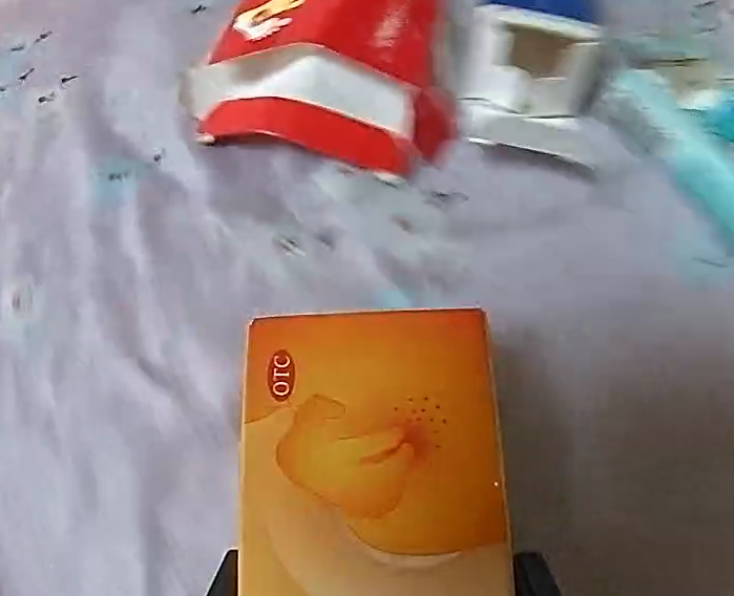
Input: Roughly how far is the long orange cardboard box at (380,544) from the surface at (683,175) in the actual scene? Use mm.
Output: 149
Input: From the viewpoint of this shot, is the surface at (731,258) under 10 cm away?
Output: no
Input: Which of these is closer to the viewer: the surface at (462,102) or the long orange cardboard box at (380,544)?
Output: long orange cardboard box at (380,544)
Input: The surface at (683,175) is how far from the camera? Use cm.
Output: 17.9
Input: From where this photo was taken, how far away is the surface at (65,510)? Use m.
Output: 0.138
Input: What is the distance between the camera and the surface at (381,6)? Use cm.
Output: 18.4
